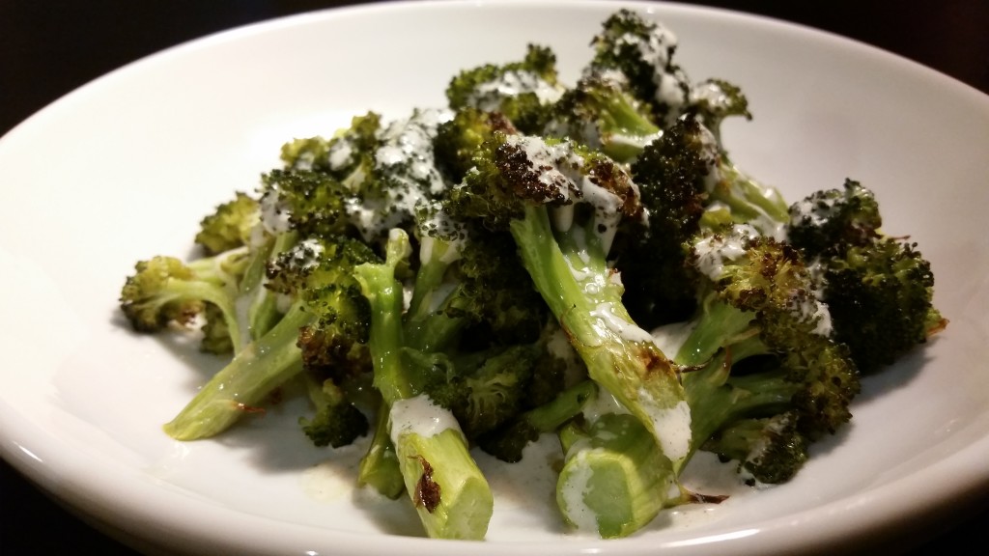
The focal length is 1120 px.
1. How far away from the viewer does the charred broccoli floret at (865, 275) sit? In centimetres, please. A rough figure will do. Digits only.
25
